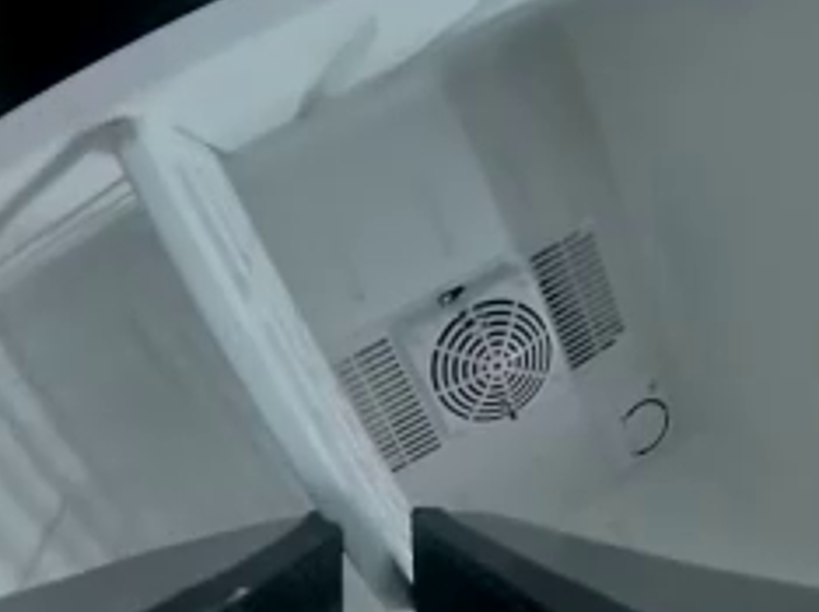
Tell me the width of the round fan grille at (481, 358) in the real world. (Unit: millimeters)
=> 83 millimeters
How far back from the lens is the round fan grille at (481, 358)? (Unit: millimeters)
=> 316 millimeters
